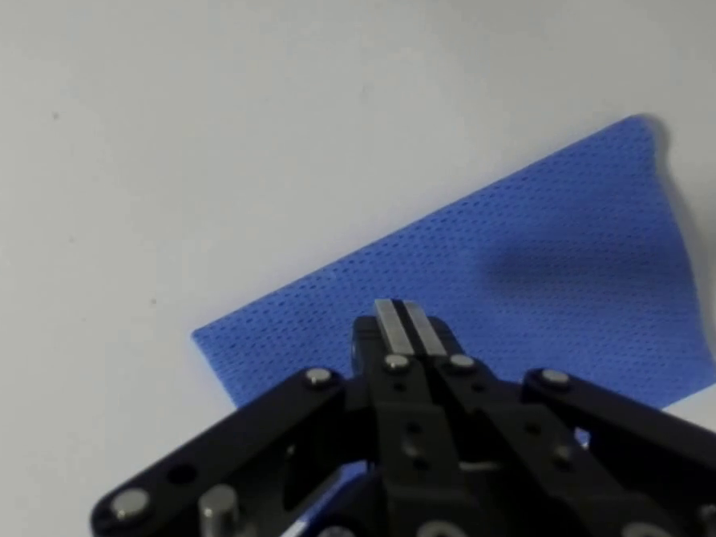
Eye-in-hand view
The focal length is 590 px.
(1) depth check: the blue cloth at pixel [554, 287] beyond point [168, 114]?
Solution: Yep.
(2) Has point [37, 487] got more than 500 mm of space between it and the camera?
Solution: Nope.
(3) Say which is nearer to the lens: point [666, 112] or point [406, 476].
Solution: Point [406, 476].
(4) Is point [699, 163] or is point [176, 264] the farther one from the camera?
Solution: Point [699, 163].
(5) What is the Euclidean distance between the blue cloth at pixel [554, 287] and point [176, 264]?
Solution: 152 mm.
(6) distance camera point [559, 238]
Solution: 243 mm.
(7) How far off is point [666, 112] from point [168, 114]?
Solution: 195 mm.
